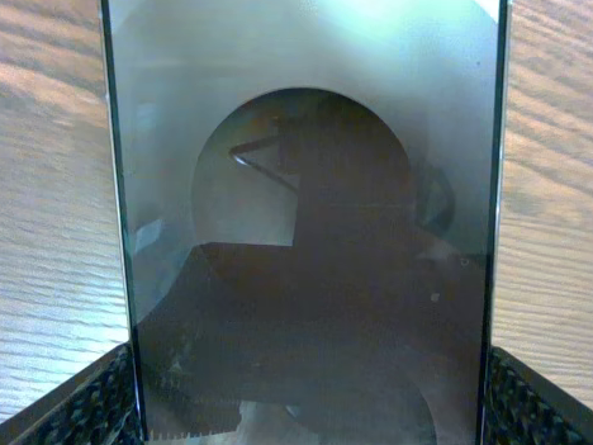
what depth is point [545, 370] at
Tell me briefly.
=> Close to 7.7 inches.
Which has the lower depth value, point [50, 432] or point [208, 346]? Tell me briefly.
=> Point [50, 432] is closer to the camera.
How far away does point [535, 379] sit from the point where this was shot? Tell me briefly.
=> Around 2.8 inches.
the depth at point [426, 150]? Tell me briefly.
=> It's about 3.1 inches away.
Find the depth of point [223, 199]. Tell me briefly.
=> 3.3 inches from the camera.
